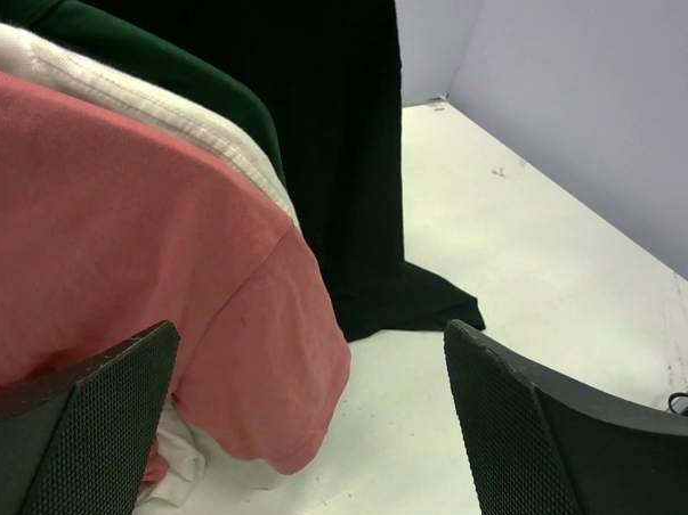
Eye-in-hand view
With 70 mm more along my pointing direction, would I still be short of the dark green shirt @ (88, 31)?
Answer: Yes.
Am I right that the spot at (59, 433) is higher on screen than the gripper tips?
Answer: No.
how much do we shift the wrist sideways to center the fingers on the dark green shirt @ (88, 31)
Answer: About 112 mm left, I think.
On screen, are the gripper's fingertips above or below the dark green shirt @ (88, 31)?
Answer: The gripper's fingertips appear below the dark green shirt @ (88, 31) in the picture.
